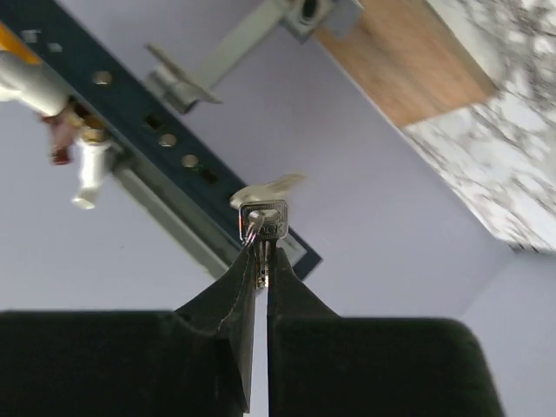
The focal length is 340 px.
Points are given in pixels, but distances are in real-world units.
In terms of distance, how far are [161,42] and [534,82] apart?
53.2 cm

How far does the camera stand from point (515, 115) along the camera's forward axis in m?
0.380

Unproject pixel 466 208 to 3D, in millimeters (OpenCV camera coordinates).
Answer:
(362, -9, 657)

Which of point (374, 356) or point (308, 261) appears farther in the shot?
point (308, 261)

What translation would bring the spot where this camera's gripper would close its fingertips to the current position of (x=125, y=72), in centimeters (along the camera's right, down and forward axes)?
(-11.9, -13.2, 12.3)

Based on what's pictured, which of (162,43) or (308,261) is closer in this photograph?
(308,261)

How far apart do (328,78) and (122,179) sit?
1.377 ft

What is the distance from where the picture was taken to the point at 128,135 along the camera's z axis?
0.276 meters

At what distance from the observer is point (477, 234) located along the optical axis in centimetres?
67.6

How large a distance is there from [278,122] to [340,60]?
0.144 meters

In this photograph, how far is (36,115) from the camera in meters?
0.554

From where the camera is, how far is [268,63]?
1.947 ft

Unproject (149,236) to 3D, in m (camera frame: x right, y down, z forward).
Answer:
(-0.228, 0.042, 0.593)

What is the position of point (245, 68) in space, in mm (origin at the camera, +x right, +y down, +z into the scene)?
(-61, -250, 588)

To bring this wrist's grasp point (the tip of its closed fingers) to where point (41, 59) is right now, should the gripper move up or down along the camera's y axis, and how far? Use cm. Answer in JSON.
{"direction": "up", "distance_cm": 13.9}

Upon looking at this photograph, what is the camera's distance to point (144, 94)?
276mm

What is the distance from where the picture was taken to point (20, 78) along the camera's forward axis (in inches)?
11.11

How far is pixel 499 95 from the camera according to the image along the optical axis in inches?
14.76

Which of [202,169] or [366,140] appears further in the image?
[366,140]

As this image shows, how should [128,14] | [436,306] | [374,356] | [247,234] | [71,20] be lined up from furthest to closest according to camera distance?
[436,306]
[128,14]
[71,20]
[247,234]
[374,356]

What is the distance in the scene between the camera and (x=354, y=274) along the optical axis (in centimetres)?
64.4

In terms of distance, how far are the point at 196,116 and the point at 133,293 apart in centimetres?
32.8

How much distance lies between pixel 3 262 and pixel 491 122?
2.512 ft

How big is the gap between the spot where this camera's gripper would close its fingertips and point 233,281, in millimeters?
48

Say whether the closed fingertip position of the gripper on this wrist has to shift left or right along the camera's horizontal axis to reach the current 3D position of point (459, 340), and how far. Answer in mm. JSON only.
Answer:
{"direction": "right", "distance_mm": 24}

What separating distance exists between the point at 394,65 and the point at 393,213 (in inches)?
11.22

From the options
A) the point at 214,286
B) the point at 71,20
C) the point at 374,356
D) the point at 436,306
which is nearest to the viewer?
the point at 374,356
